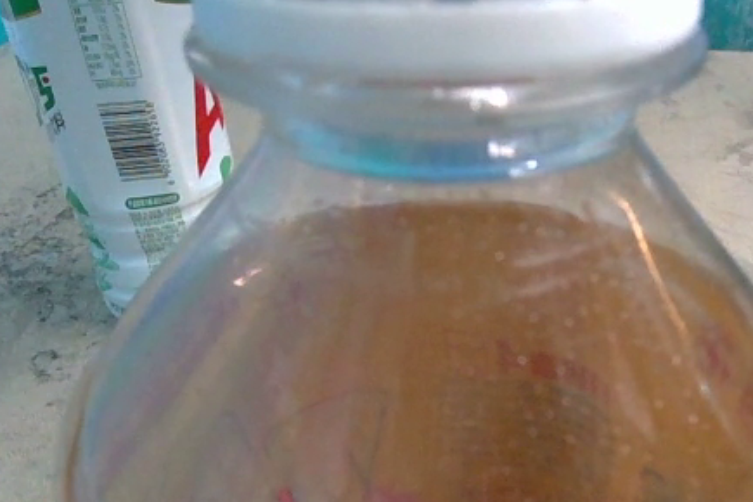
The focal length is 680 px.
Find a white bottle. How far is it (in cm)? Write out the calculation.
Position in the image: (108, 106)
Edge pixels: (33, 100), (183, 52)
Size in pixels = sqrt((183 - 33)**2 + (100 - 52)**2) = 157 px
Real size ~ 5.2 cm
Distance = focal length * real size / size in pixels = 680 * 5.2 / 157 = 22.5 cm
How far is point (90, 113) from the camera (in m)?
0.223
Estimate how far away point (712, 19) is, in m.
0.605
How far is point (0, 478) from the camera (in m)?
0.224
